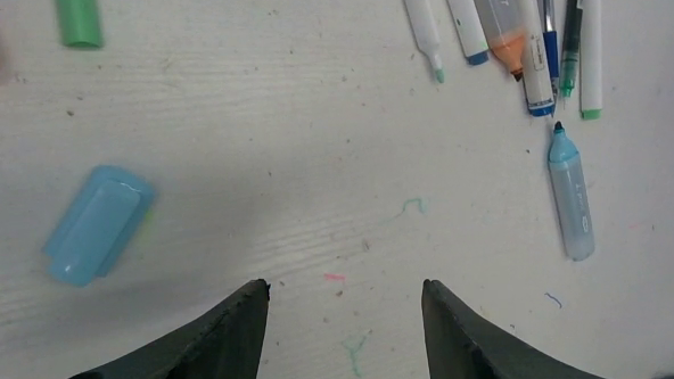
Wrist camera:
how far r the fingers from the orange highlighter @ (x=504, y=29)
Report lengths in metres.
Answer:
approx 0.188 metres
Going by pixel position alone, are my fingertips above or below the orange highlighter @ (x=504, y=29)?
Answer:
The fingertips appear below the orange highlighter @ (x=504, y=29) in the picture.
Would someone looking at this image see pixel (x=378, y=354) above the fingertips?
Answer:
No.
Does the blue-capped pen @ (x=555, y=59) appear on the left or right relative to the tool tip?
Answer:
Confirmed: right.
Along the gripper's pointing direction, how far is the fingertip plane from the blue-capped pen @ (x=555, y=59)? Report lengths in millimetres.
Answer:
Estimated 181 millimetres.
